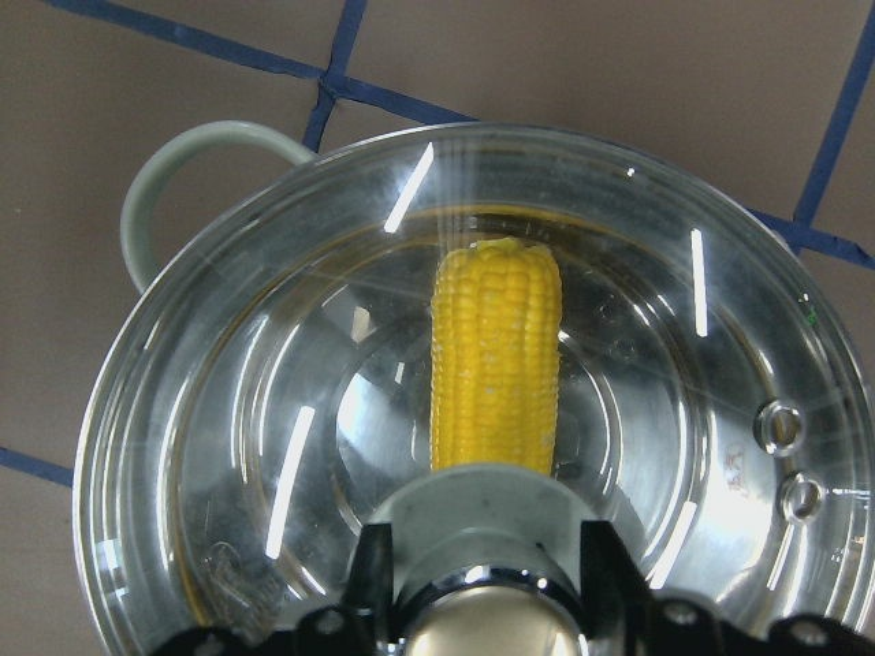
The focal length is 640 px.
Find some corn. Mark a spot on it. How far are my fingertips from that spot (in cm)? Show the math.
Where the fingertips would meet: pixel (487, 556), depth ≈ 16.0 cm
Corn: pixel (496, 304), depth ≈ 22.4 cm
Forward = object depth − fingertip depth = 22.4 − 16.0 = 6.4 cm
Right of the fingertips ≈ 0.8 cm
Down from the fingertips ≈ -6.6 cm
Straight-line distance = √(forward² + right² + down²) = √(6.4² + 0.8² + (-6.6)²) = 9.2 cm
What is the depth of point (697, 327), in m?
0.216
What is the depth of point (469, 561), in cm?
13.5
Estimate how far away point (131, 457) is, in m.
0.198
